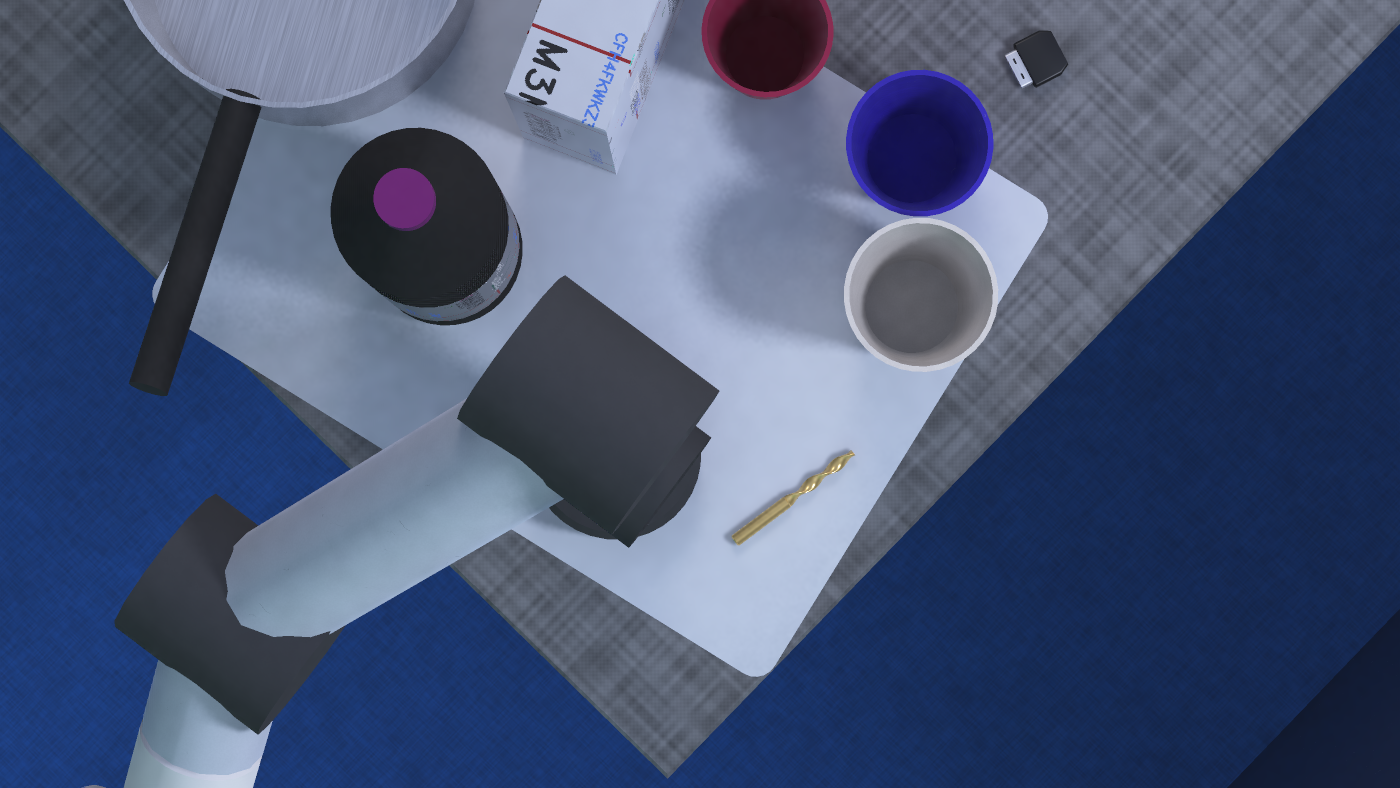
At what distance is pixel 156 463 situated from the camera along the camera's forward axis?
2887mm

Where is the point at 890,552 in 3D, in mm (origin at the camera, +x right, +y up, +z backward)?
(143, -119, -2883)

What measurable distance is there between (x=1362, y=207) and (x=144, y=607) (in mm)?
1444

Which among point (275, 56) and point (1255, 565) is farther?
point (1255, 565)

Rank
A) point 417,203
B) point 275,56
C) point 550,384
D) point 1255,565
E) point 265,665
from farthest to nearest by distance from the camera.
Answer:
point 1255,565 → point 275,56 → point 417,203 → point 265,665 → point 550,384

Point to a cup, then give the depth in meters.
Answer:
[919,143], 2.204 meters

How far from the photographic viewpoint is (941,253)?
2.165 metres

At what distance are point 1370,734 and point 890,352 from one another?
58.2 centimetres

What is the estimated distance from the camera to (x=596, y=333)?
1.560m

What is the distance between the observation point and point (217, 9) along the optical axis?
2.208 m

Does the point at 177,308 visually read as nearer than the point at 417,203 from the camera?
No

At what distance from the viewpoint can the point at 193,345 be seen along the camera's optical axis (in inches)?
113.82

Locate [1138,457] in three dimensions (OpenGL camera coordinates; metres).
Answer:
(0.330, -0.048, -2.886)

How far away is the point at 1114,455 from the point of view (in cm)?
288.6

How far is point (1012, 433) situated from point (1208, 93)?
2.329 ft

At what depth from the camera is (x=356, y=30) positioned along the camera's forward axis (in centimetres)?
220.7

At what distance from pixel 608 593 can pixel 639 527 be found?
166 millimetres

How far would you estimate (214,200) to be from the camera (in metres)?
2.082
